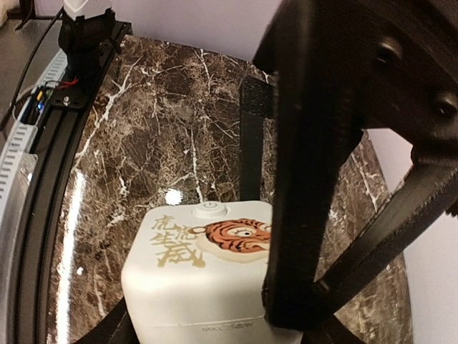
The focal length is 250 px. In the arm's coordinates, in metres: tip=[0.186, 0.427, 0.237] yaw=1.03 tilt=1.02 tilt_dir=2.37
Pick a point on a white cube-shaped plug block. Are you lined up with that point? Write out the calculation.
White cube-shaped plug block: pixel (197, 275)
Where the gripper would land, going straight down: (223, 297)
Gap right in the image ≈ -0.021 m
Gap up in the image ≈ 0.004 m
Image right, in the arm's axes = (cos(yaw), sin(yaw)) = (cos(1.03), sin(1.03)) = (0.515, 0.857)
Image up, in the arm's axes = (-sin(yaw), cos(yaw)) = (-0.857, 0.515)
Move = gap right × image right + gap up × image up = -0.021 × (0.515, 0.857) + 0.004 × (-0.857, 0.515) = (-0.014, -0.016) m
Goal = tip + move = (0.186, 0.427) + (-0.014, -0.016) = (0.172, 0.411) m
Length of the move = √((-0.014)² + (-0.016)²) = 0.021 m
Lined up (within 0.02 m)? 0.021 ≥ 0.02, so no
